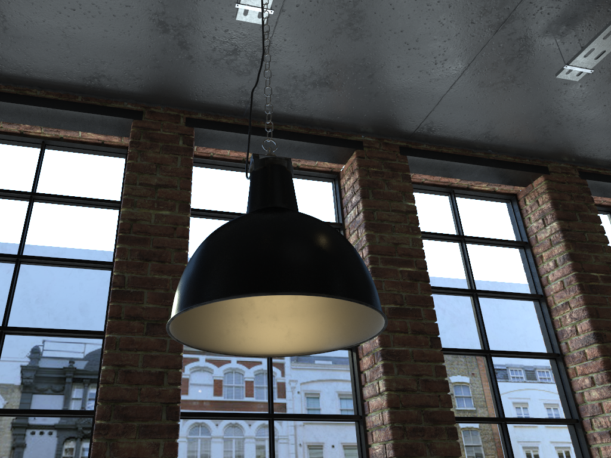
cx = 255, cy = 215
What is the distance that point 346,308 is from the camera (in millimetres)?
1441

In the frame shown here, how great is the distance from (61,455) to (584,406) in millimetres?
2567

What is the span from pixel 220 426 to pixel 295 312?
1.09 meters

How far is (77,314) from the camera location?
7.97ft

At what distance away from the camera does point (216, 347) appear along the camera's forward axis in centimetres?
145

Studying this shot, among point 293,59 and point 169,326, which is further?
point 293,59

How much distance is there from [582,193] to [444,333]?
1.29 m

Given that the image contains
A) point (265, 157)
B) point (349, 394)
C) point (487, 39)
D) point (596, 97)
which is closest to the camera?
point (265, 157)

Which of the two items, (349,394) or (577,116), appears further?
(577,116)

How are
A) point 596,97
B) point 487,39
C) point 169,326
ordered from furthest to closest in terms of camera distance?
point 596,97, point 487,39, point 169,326

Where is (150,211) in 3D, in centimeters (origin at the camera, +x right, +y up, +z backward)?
(-49, 2, -245)

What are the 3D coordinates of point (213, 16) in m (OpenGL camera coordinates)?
(-0.18, 0.85, -2.25)

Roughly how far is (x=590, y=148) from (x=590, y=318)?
1047 mm

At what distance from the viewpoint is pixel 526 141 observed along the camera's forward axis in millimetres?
3079

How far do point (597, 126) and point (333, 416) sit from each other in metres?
2.18

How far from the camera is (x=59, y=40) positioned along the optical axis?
235cm

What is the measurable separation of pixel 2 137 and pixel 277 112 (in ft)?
4.76

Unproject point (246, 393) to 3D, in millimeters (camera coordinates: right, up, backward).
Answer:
(-42, -828, -2445)

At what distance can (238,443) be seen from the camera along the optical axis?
234 centimetres

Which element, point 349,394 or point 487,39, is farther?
point 349,394

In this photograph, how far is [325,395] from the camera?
253 centimetres

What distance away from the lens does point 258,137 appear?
9.22ft

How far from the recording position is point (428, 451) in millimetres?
2234
